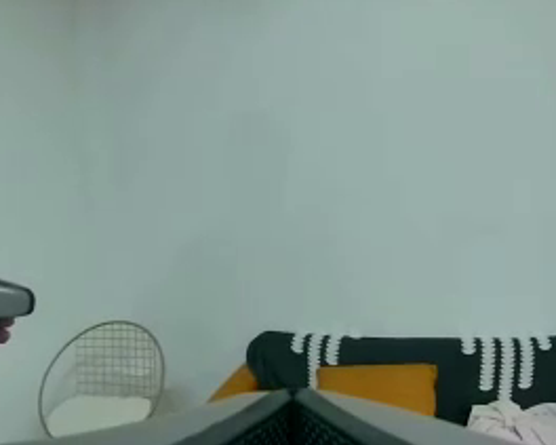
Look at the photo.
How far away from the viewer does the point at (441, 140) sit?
The point at (441, 140) sits about 0.907 meters away.
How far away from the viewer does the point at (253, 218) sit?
The point at (253, 218) sits about 1.181 meters away.
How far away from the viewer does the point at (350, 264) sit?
The point at (350, 264) sits about 1.071 meters away.
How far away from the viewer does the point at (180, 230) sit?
The point at (180, 230) sits about 1.318 meters away.
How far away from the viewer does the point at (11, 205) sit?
The point at (11, 205) sits about 1.079 meters away.
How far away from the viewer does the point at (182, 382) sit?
The point at (182, 382) sits about 1.402 meters away.
